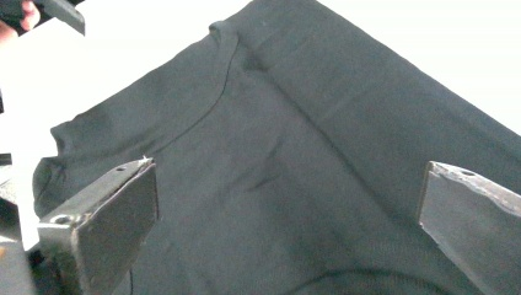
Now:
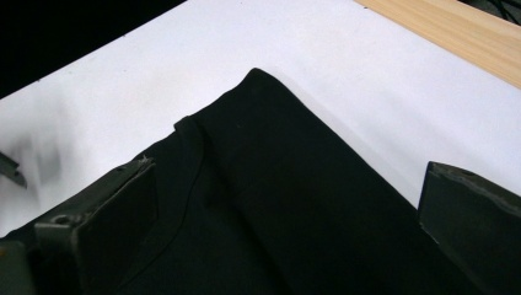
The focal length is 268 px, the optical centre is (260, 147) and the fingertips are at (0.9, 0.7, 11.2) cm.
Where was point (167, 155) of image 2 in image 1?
[205, 49]
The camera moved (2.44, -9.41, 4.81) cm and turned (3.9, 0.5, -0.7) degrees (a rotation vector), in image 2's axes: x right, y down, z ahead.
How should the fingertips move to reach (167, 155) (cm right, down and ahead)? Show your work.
Same point in image 1: (205, 49)
Lens distortion: small
Corrected for the turn = (205, 49) rotated by (-3.9, -0.5, 0.7) degrees = (205, 68)
Parallax in y = 68 - 155 = -87 px
Pixels from centre = 68 - 147 = -79 px
Depth = (focal length × move down - pixels from centre × move ahead) / parallax = (268 × (-9.41) - (-79) × 4.81) / (-87) = (-2521.88 - (-379.99)) / (-87) = -2141.89 / (-87) = 24.6 cm
Right of the camera = (x - centre x) × depth / focal length = (167 - 260) × 24.6 / 268 = -8.5 cm
Down from the camera = (y - centre y) × depth / focal length = (155 - 147) × 24.6 / 268 = 0.7 cm
Offset = (right, down, depth) - fingertips = (-8.5, 0.7, 24.6) - (0.9, 0.7, 11.2) = (-9.4, 0.0, 13.4) cm
Between the fingers? no
